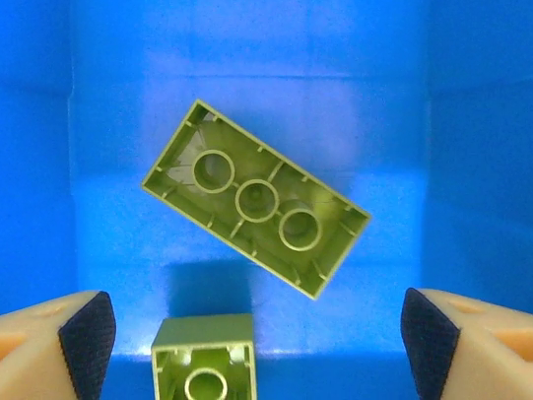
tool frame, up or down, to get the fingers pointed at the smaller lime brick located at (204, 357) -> down
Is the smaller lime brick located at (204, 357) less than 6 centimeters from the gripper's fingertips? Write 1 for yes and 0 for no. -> 1
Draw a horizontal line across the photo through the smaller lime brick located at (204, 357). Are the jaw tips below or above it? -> above
